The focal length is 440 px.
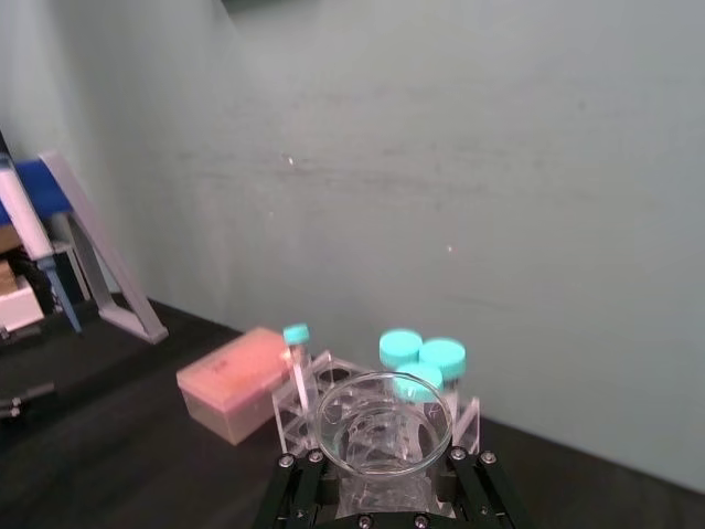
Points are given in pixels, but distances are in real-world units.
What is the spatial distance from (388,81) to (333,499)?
0.637 meters

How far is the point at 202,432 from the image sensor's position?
0.444 metres

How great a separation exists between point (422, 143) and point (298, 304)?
0.481 metres

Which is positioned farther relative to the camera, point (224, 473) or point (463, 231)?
point (463, 231)

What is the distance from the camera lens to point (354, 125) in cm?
72.4

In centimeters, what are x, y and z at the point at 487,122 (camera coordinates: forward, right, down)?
(59.7, 18.5, -19.6)

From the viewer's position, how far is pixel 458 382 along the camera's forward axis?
31.8 centimetres

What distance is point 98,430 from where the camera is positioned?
462mm

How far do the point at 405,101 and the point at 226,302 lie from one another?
75.0 centimetres

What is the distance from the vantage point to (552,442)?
385mm

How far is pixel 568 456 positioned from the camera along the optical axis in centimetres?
36.8

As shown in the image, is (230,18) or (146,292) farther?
(146,292)

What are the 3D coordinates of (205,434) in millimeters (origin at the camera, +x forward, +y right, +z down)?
(440, -150, 174)

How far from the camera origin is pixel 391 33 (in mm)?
631

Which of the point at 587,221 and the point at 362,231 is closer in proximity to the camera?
the point at 587,221

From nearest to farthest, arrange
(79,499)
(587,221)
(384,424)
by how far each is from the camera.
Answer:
(384,424)
(79,499)
(587,221)

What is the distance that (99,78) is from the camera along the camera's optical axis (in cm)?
114.0

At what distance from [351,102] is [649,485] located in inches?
24.48

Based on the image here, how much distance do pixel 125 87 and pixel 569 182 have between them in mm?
1058

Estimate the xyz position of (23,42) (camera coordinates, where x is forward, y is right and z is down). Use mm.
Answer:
(1313, -1001, -676)

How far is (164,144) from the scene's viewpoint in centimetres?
107.2

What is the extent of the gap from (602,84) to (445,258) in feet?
1.057

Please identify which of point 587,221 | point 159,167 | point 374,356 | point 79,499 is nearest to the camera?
point 79,499
